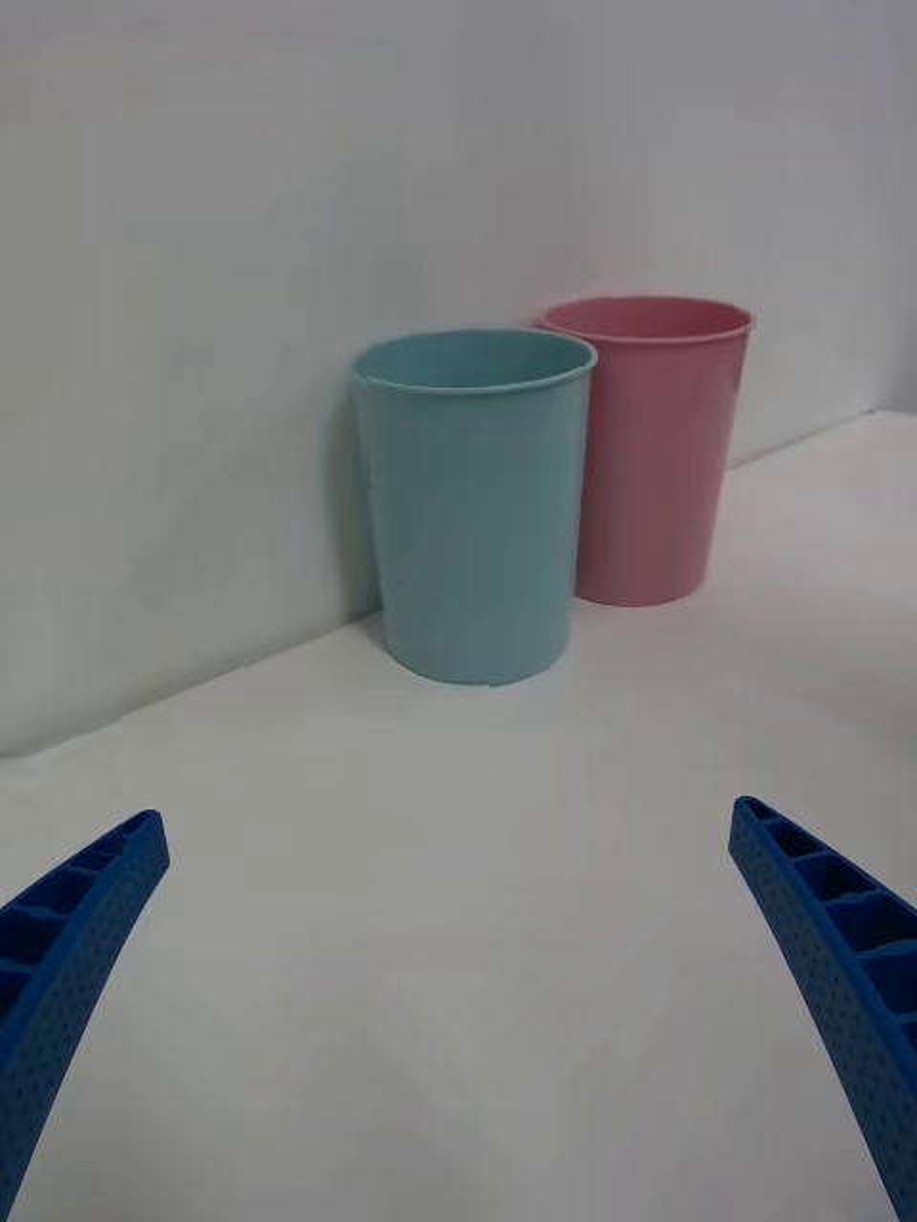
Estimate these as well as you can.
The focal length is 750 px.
the light blue bin at (x=474, y=503) max extent: 26.9 centimetres
estimated 3D distance, the light blue bin at (x=474, y=503) to the pink bin at (x=646, y=449): 16.6 centimetres
the light blue bin at (x=474, y=503) - width: 15.2 centimetres
estimated depth of the light blue bin at (x=474, y=503): 48.3 centimetres
